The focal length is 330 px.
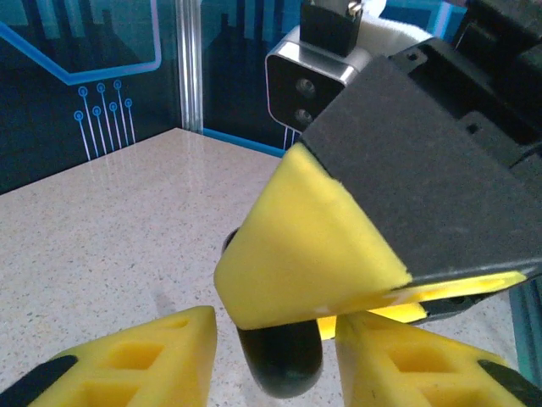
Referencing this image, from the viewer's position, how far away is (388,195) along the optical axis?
6.0cm

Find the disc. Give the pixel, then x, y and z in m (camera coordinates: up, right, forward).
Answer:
(280, 365), at (-0.036, 0.002, 0.072)

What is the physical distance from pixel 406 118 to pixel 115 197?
536 mm

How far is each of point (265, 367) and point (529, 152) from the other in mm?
75

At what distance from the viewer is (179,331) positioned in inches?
2.85

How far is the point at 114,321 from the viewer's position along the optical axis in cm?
33.1

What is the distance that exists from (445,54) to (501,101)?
0.02 m

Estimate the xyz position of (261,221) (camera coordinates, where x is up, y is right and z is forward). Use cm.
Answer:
(-0.4, -0.2, 6.6)

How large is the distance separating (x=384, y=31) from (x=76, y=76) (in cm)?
59.7

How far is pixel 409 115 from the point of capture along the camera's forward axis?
68 mm

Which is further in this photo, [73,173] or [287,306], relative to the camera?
[73,173]

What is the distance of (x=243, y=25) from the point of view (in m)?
0.68

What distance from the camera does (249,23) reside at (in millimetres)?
672

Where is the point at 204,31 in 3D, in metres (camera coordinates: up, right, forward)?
(0.380, -0.148, 0.727)

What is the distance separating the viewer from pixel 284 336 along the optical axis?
7.2cm

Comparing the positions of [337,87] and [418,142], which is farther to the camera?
[337,87]

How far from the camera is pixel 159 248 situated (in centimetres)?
43.0
